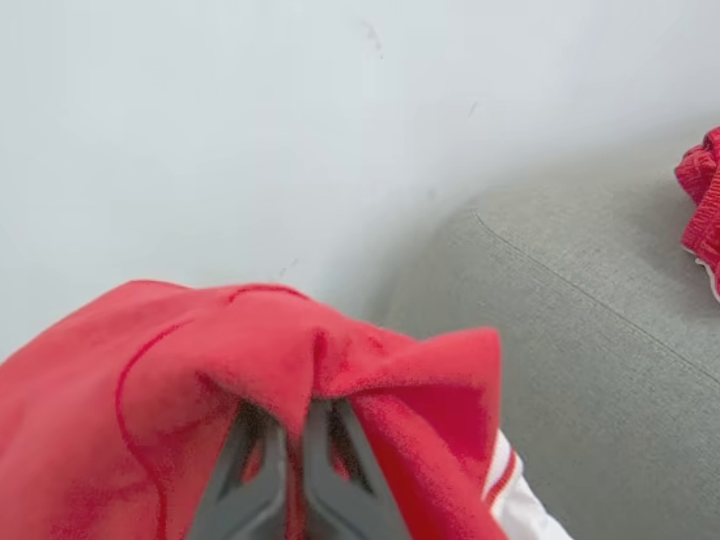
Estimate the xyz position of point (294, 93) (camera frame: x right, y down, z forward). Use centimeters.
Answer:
(-5.6, -14.9, 56.1)

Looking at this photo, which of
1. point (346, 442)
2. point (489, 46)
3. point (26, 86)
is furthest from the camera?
point (489, 46)

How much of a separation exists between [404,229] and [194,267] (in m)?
0.271

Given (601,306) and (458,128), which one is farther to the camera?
(458,128)

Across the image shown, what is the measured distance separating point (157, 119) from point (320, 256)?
0.253 metres

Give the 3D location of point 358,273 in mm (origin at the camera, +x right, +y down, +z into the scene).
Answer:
(-2, 5, 750)

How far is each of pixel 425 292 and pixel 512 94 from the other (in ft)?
0.925

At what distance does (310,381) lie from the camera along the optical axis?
95 mm

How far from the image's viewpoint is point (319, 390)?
9.7cm

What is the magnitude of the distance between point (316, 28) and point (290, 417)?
50.2cm

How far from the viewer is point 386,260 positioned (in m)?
0.768

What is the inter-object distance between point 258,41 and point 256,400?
47.0 cm

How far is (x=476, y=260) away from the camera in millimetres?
562

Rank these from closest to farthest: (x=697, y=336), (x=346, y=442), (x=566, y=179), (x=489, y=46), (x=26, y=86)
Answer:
(x=346, y=442) → (x=26, y=86) → (x=697, y=336) → (x=566, y=179) → (x=489, y=46)

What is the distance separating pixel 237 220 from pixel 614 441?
14.17 inches

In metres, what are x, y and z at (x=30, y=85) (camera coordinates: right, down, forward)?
(-0.218, -0.123, 0.414)

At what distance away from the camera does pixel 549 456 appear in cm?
51.2

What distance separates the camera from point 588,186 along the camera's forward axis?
1.966ft

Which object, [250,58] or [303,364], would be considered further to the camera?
[250,58]

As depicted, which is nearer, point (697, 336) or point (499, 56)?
point (697, 336)

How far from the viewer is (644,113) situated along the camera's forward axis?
3.138 feet

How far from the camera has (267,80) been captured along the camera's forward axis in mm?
536

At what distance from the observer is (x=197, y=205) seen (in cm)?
55.3
